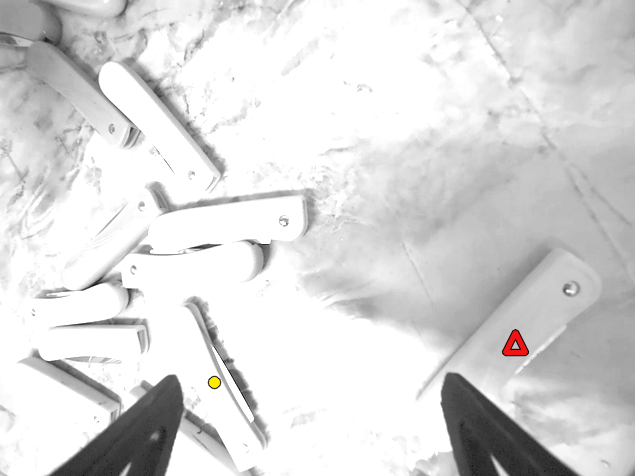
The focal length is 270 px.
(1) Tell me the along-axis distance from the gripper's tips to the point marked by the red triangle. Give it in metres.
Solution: 0.020 m
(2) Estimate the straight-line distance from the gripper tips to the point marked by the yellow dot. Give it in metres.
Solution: 0.088 m
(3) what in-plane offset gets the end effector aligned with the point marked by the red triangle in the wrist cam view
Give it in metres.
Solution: right 0.084 m and up 0.001 m
